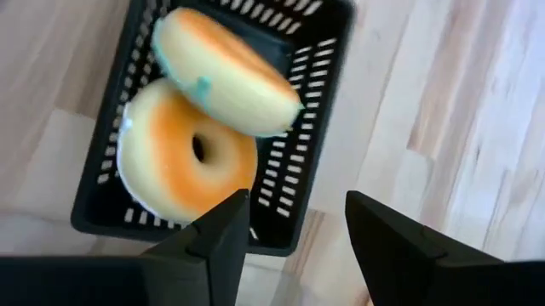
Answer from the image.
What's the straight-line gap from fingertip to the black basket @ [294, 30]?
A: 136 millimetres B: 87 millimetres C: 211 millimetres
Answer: A
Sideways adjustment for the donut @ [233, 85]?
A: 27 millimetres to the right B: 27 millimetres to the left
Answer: B
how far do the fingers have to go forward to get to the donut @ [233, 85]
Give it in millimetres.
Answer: 23 millimetres.
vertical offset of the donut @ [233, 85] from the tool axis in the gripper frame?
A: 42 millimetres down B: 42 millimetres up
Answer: B
